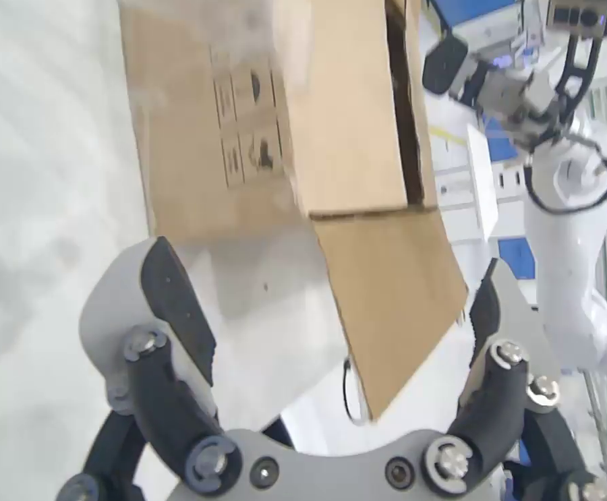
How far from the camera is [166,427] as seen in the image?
0.07m

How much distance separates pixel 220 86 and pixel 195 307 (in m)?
0.14

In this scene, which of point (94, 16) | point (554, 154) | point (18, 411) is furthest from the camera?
point (554, 154)

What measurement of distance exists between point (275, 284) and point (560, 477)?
0.35 meters

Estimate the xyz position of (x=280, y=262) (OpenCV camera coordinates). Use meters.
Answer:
(-0.027, 0.015, 0.410)

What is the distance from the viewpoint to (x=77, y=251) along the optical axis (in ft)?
0.78

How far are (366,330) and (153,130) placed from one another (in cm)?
21.3

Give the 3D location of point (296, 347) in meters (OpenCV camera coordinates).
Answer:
(-0.009, 0.127, 0.423)

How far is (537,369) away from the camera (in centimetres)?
7.5

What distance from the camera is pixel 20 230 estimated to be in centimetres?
21.4

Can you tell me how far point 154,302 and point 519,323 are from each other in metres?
0.10

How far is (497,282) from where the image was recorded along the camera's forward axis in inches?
3.78

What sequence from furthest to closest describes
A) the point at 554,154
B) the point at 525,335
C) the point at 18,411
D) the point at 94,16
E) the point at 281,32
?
the point at 554,154 > the point at 94,16 > the point at 18,411 > the point at 281,32 > the point at 525,335

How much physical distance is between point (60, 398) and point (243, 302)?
6.75 inches

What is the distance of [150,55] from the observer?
228 mm

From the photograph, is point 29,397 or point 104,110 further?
point 104,110

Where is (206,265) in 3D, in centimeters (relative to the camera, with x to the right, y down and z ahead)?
(-9.4, 1.4, 32.3)

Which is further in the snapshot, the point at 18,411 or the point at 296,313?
the point at 296,313

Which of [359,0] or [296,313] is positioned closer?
[359,0]

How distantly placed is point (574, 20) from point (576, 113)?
0.332ft

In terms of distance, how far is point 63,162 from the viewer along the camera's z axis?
0.23 metres

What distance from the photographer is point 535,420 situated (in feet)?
0.23

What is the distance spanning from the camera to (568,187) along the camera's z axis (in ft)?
1.16
